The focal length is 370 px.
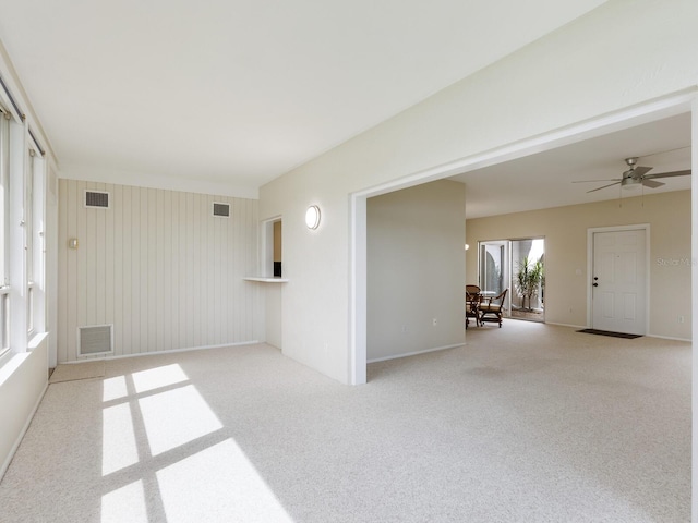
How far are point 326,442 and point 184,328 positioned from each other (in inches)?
150

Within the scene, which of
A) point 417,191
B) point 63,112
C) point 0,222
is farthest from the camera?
point 417,191

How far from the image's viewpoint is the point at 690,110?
1700 mm

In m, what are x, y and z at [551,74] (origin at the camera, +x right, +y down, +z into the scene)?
(1.18, -1.09, 2.14)

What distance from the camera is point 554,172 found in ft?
17.6

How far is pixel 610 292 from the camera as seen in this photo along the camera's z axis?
736 cm

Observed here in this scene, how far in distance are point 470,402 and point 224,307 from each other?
412 cm

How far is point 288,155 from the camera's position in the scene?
14.8ft

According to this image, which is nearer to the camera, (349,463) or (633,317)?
(349,463)

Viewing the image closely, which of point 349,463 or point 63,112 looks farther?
point 63,112

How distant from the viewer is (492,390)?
12.5ft

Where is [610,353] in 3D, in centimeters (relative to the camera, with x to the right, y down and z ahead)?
(387, 137, 546)

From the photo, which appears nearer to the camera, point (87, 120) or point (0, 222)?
point (0, 222)

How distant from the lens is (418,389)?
3.85 meters

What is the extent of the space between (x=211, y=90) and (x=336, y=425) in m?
2.84

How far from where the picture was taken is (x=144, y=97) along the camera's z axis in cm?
298

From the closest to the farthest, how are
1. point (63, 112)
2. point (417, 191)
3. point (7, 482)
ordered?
1. point (7, 482)
2. point (63, 112)
3. point (417, 191)

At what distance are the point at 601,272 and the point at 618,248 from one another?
573mm

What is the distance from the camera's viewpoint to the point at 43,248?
3.90 m

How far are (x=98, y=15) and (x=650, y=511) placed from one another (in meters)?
4.00

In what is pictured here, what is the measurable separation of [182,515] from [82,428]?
1.61 meters

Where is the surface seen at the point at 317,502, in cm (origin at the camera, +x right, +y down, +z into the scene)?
(-17, 133, 203)

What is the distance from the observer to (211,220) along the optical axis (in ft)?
19.4
